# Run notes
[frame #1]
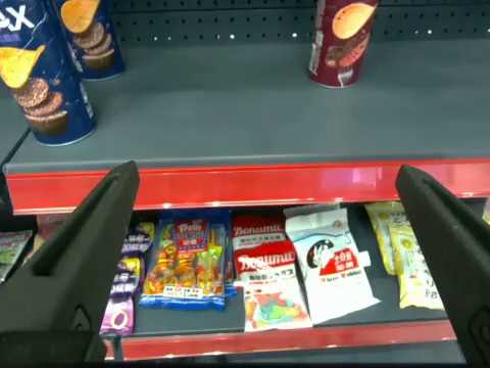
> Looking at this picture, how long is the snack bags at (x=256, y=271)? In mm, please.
I'd guess 170 millimetres.
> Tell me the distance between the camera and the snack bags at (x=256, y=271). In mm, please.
I'd estimate 670 millimetres.
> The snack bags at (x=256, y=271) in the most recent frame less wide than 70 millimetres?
no
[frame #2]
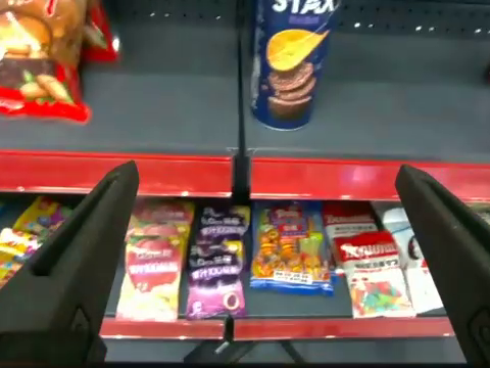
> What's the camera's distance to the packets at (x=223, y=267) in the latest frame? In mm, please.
Roughly 678 millimetres from the viewpoint.
